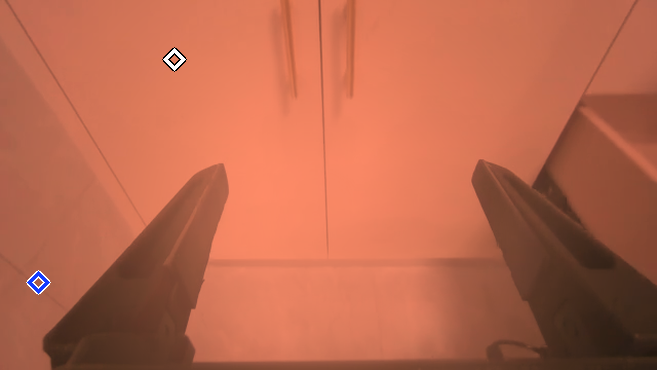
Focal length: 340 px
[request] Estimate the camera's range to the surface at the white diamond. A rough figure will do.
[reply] Looks like 462 mm.
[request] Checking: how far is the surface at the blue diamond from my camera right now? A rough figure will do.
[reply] It's about 487 mm away.
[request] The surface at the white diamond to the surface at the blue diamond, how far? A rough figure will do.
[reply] 385 mm or so.
